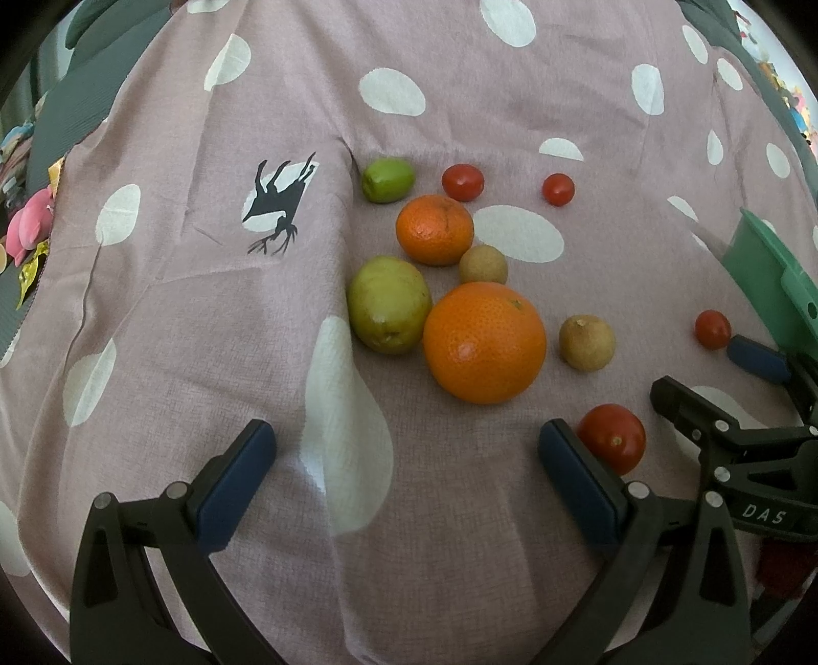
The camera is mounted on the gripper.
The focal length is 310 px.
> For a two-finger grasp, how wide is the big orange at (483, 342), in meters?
I'd say 0.043 m.
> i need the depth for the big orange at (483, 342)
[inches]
Estimated at 3.7 in.
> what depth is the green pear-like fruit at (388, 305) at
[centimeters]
Estimated at 11.3 cm.
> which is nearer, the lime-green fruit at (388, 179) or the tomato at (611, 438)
the tomato
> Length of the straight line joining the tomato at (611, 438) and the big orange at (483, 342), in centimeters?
My estimate is 5.5 cm.
